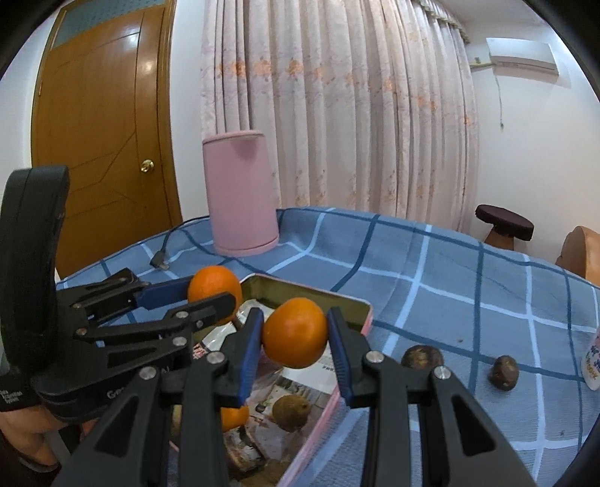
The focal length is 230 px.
Looking at the image, the blue checked woven cloth near (463,296) is positioned relative to the smooth matt pink cylinder in this vertical direction: down.
In the frame, the smooth matt pink cylinder relative to the blue checked woven cloth near (463,296) is on the left.
